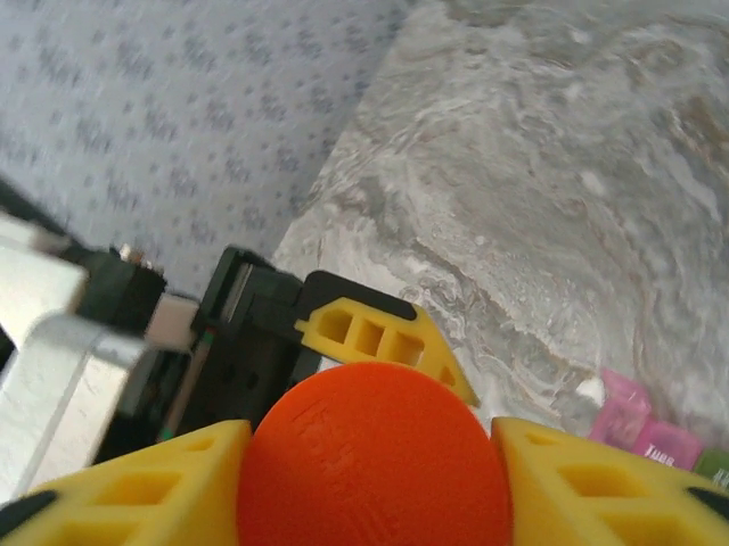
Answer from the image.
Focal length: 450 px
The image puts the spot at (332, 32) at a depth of 719 mm.
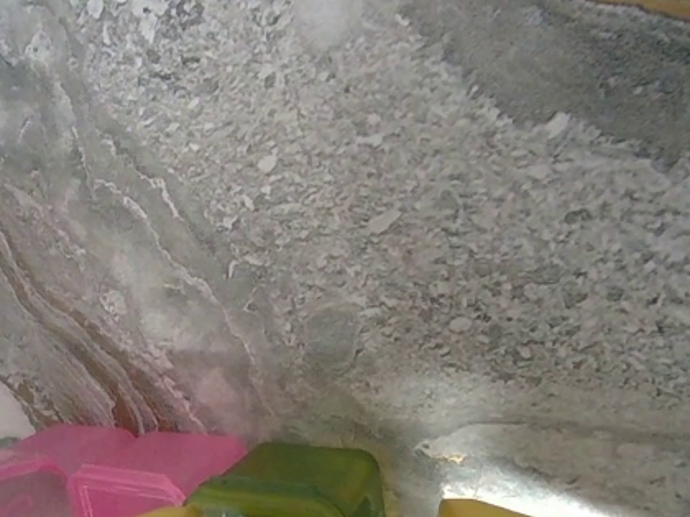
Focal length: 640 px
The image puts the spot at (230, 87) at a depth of 111 mm.
